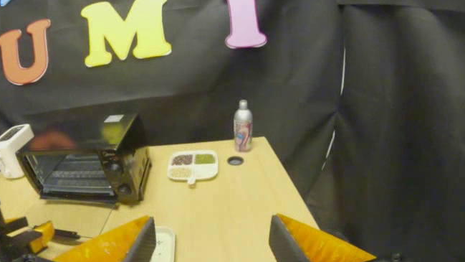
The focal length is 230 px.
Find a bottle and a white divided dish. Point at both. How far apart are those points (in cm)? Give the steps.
Bottle: at (243, 115), depth ≈ 73.7 cm
White divided dish: at (189, 171), depth ≈ 67.8 cm
Gap across the image ≈ 25.7 cm
Depth gap = 73.7 − 67.8 = 5.9 cm
Distance = √(gap across the image² + depth gap²) = √(25.7² + 5.9²) = 26.4 cm
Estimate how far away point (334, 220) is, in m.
1.00
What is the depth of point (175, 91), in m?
0.89
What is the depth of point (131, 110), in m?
0.91
